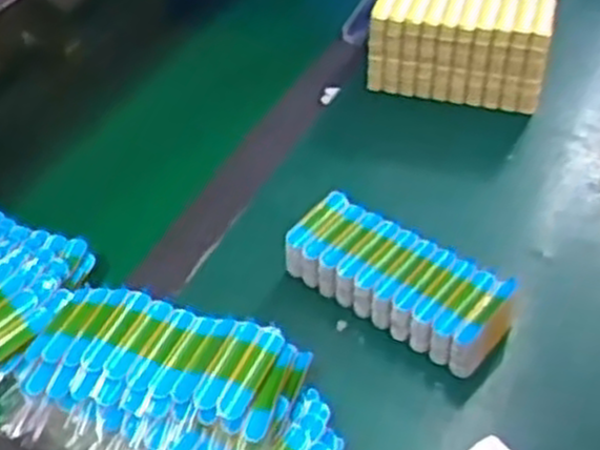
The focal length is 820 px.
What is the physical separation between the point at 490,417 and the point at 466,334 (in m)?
0.053

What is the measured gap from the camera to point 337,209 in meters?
0.625

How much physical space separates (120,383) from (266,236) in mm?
228

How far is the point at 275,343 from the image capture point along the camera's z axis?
48.4 cm

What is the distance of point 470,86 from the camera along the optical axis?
771 millimetres

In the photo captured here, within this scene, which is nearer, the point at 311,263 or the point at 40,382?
the point at 40,382

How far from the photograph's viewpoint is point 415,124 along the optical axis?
77.9 cm

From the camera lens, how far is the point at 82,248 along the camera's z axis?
1.957ft

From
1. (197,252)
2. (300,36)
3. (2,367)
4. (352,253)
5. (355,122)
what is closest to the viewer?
(2,367)

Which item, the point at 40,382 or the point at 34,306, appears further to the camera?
the point at 34,306

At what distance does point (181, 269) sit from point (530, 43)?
1.193ft

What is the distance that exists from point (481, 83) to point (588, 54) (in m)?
0.174

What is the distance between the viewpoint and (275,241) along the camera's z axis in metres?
0.662

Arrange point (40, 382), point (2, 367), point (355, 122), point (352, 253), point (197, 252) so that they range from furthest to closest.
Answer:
point (355, 122) → point (197, 252) → point (352, 253) → point (2, 367) → point (40, 382)

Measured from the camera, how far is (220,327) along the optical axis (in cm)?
49.6

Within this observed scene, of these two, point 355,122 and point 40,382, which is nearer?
point 40,382

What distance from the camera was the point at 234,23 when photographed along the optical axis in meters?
1.268

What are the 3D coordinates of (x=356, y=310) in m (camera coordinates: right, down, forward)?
(0.040, 0.060, 0.588)

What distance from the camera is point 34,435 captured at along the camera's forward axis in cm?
45.8

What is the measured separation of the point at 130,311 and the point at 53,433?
8.3cm

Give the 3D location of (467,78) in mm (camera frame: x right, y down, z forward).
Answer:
(155, -136, 766)

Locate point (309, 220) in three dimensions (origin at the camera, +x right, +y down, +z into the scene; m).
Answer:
(0.007, -0.004, 0.623)

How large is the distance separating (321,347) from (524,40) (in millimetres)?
339
